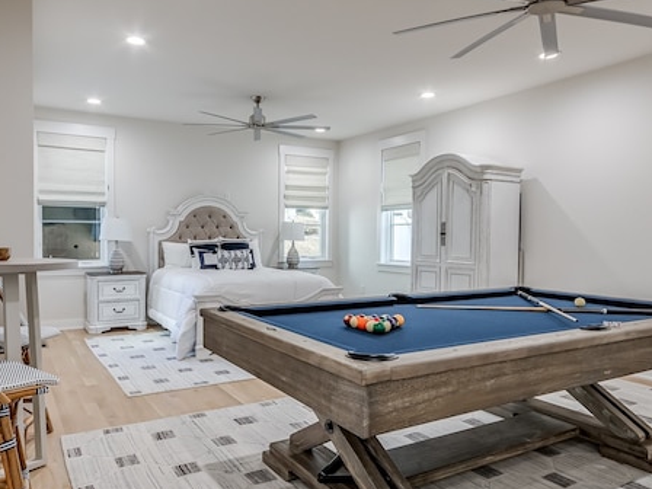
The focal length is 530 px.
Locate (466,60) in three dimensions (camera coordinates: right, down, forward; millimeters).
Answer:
(1171, -1533, 4565)

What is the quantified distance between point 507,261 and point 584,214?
80cm

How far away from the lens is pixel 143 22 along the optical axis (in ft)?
12.2

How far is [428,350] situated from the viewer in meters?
1.68

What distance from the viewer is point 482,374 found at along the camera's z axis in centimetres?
167

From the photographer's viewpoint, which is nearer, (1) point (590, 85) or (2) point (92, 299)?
(1) point (590, 85)

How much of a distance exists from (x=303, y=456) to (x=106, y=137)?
210 inches

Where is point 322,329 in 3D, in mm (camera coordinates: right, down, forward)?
(-15, 332, 2037)

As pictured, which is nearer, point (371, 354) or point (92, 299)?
point (371, 354)

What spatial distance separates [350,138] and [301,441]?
6.18 m

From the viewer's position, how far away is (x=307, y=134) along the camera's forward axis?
7.67 m

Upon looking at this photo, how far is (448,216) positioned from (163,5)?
330 cm

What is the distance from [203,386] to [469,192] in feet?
10.2

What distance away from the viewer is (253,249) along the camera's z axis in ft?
22.7

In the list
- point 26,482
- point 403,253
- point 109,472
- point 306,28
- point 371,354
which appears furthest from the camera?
point 403,253

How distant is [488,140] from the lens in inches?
232

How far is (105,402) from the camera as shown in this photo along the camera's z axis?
3485 millimetres

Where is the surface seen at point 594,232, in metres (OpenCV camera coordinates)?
(2.38, -0.10, 4.79)

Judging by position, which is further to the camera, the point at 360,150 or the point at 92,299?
the point at 360,150

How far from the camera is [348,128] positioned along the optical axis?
24.3ft

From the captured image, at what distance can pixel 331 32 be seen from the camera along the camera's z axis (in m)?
3.97

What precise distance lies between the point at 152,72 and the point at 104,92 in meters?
0.96

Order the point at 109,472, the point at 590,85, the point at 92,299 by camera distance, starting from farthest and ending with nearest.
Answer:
1. the point at 92,299
2. the point at 590,85
3. the point at 109,472
